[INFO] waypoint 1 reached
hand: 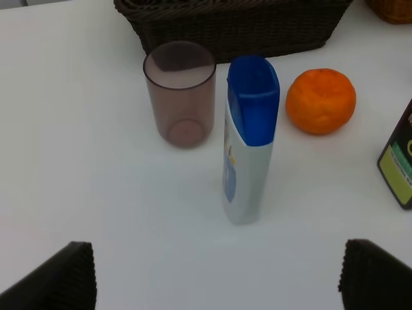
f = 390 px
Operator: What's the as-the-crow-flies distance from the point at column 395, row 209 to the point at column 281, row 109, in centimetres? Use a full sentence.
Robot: The point at column 395, row 209 and the point at column 281, row 109 sit about 16.5 cm from each other.
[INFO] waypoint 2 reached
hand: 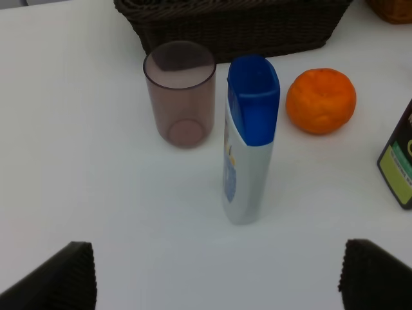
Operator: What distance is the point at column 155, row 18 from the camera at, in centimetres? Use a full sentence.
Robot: From the look of it, the point at column 155, row 18 is 42.4 cm from the camera.
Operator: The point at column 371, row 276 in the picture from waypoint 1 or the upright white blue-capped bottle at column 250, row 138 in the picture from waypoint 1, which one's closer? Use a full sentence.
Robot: Of the upright white blue-capped bottle at column 250, row 138 in the picture from waypoint 1 and the point at column 371, row 276 in the picture from waypoint 1, the camera is closer to the point at column 371, row 276 in the picture from waypoint 1.
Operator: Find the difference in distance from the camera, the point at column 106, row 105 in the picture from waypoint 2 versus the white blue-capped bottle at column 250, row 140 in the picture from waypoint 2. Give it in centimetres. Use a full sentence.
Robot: Compared with the white blue-capped bottle at column 250, row 140 in the picture from waypoint 2, the point at column 106, row 105 in the picture from waypoint 2 is farther from the lens by 20.4 cm.
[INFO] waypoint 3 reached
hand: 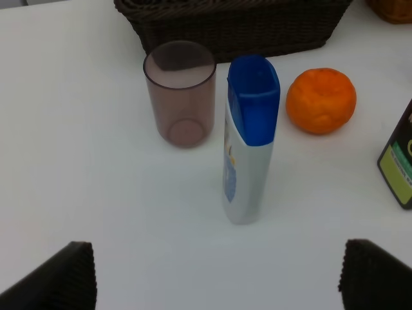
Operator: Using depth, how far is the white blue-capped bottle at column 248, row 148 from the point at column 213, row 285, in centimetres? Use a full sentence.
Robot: The direct distance between the white blue-capped bottle at column 248, row 148 and the point at column 213, row 285 works out to 14.2 cm.
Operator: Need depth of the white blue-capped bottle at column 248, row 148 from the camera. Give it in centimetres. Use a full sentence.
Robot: In this image, the depth of the white blue-capped bottle at column 248, row 148 is roughly 27.7 cm.
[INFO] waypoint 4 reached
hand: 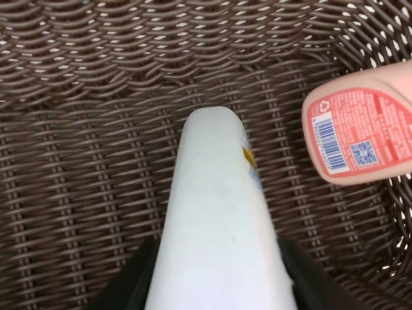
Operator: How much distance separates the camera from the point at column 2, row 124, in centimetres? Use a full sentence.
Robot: Measured from the camera, the point at column 2, row 124 is 22.2 cm away.
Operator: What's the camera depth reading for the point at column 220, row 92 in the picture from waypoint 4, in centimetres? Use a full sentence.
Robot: The z-distance from the camera to the point at column 220, row 92 in the picture from waypoint 4 is 23.8 cm.
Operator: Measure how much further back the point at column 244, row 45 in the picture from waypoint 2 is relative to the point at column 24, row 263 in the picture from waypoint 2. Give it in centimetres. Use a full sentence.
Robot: The camera's distance to the point at column 244, row 45 in the picture from waypoint 2 is greater than its distance to the point at column 24, row 263 in the picture from waypoint 2 by 13.8 cm.
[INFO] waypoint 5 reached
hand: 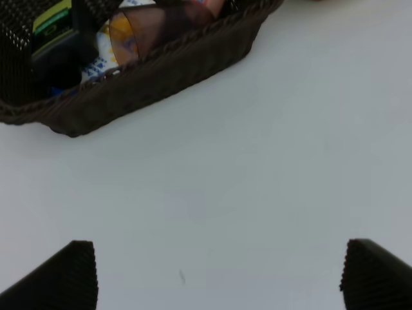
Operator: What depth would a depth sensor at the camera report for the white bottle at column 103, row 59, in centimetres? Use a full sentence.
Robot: The depth of the white bottle at column 103, row 59 is 41.5 cm.
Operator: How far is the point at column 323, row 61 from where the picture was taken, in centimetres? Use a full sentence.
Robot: Along the camera's viewing axis, the point at column 323, row 61 is 46.1 cm out.
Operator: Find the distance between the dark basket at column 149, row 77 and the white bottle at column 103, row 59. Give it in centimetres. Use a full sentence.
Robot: The dark basket at column 149, row 77 and the white bottle at column 103, row 59 are 7.5 cm apart.
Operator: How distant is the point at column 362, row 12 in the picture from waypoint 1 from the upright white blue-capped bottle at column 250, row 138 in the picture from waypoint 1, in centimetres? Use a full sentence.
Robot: The Euclidean distance from the upright white blue-capped bottle at column 250, row 138 in the picture from waypoint 1 to the point at column 362, row 12 in the picture from waypoint 1 measures 41.9 cm.
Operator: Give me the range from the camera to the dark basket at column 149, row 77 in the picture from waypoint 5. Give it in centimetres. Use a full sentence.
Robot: The dark basket at column 149, row 77 in the picture from waypoint 5 lies at roughly 37.2 cm from the camera.
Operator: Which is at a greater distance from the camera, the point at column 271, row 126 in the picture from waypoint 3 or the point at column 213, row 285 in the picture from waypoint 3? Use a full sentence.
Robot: Measured from the camera, the farther of the point at column 271, row 126 in the picture from waypoint 3 and the point at column 213, row 285 in the picture from waypoint 3 is the point at column 213, row 285 in the picture from waypoint 3.
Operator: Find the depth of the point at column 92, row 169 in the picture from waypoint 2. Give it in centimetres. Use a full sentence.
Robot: The point at column 92, row 169 in the picture from waypoint 2 appears at a camera distance of 42.2 cm.
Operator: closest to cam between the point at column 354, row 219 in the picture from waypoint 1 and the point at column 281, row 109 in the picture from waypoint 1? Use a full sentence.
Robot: In the comparison between the point at column 354, row 219 in the picture from waypoint 1 and the point at column 281, row 109 in the picture from waypoint 1, the closer to the camera is the point at column 354, row 219 in the picture from waypoint 1.
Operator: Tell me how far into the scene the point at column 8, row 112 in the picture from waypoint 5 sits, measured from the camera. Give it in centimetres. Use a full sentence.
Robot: The point at column 8, row 112 in the picture from waypoint 5 is at a depth of 34.5 cm.
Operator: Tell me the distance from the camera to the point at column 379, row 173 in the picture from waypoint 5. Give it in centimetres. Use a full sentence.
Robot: Measured from the camera, the point at column 379, row 173 in the picture from waypoint 5 is 40.8 cm away.
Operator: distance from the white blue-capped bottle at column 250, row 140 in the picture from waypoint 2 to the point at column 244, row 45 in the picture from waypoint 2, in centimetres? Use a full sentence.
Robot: The distance from the white blue-capped bottle at column 250, row 140 in the picture from waypoint 2 to the point at column 244, row 45 in the picture from waypoint 2 is 26.4 cm.
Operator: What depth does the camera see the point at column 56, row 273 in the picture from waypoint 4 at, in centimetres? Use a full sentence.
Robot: Seen from the camera, the point at column 56, row 273 in the picture from waypoint 4 lies at a depth of 21.4 cm.
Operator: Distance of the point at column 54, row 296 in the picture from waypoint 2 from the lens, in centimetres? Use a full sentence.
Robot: The point at column 54, row 296 in the picture from waypoint 2 has a depth from the camera of 9.0 cm.
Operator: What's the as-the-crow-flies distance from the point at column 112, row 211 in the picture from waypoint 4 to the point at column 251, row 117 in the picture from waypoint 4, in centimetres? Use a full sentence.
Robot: The point at column 251, row 117 in the picture from waypoint 4 lies at a distance from the point at column 112, row 211 in the picture from waypoint 4 of about 9.9 cm.
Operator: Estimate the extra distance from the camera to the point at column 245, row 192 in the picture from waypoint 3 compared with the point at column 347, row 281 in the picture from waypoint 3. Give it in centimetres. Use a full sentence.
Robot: The front-to-back separation from the point at column 347, row 281 in the picture from waypoint 3 back to the point at column 245, row 192 in the picture from waypoint 3 is 21.4 cm.
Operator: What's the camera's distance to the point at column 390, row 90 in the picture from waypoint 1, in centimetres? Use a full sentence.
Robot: The point at column 390, row 90 in the picture from waypoint 1 has a depth from the camera of 48.8 cm.
